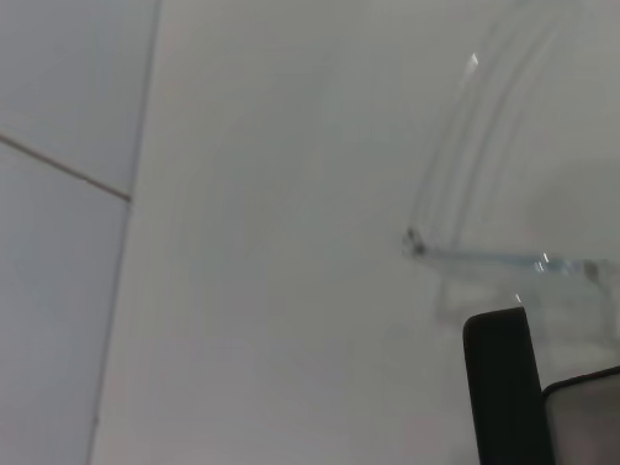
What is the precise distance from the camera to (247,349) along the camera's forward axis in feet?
1.156

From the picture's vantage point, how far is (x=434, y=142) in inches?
12.76

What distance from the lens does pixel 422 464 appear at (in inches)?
10.72

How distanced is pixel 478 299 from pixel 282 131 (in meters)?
0.157

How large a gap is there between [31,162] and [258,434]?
0.640ft

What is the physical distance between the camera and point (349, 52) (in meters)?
0.383

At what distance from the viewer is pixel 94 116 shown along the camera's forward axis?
44.9 centimetres

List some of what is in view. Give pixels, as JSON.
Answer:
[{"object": "glasses", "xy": [485, 153]}]

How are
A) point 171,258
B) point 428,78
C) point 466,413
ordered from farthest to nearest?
point 171,258 → point 428,78 → point 466,413

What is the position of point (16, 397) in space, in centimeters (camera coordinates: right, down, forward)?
(-14.1, 8.0, 36.4)

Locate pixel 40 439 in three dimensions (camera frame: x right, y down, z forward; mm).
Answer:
(-131, 101, 368)

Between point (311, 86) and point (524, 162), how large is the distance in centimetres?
14.0

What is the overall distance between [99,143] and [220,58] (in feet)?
0.290

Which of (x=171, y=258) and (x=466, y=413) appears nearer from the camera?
(x=466, y=413)

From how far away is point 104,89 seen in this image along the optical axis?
0.461 m

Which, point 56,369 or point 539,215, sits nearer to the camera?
point 539,215

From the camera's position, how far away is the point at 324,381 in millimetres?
315

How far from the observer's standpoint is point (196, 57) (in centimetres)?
47.5
